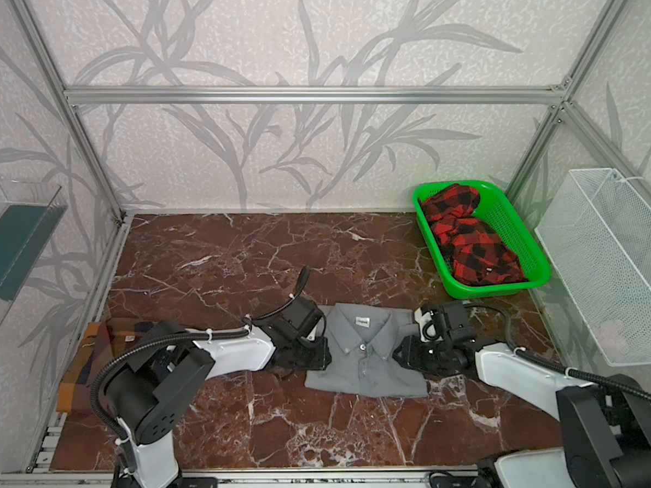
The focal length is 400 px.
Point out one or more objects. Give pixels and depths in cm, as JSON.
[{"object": "green plastic basket", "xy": [494, 209], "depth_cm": 118.2}, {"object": "red black plaid shirt", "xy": [475, 254], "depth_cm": 106.7}, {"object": "aluminium cage frame", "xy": [75, 97], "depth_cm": 96.2}]
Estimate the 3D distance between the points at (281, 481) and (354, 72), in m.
0.905
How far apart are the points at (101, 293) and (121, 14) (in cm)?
68.0
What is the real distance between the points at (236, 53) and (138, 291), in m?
0.643
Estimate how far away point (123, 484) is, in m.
0.766
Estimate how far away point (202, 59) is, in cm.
92.8
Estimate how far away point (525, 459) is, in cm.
58.7
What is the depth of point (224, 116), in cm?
104.0
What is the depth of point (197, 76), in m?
0.958
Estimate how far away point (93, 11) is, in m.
0.844
